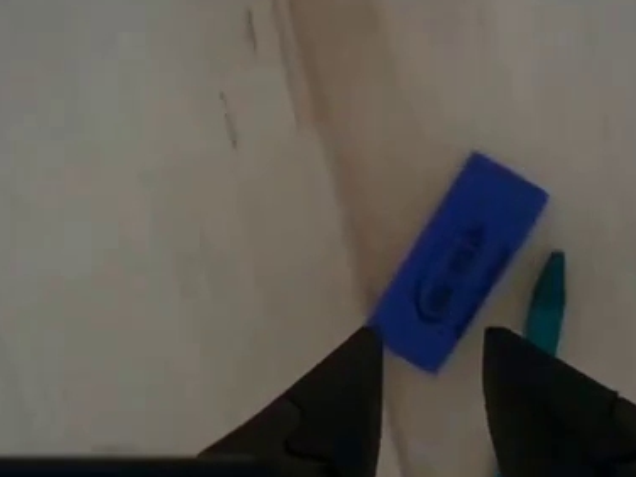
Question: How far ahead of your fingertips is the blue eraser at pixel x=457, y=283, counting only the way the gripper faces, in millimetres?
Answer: 21mm

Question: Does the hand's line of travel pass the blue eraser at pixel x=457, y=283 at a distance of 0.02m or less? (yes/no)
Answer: Yes

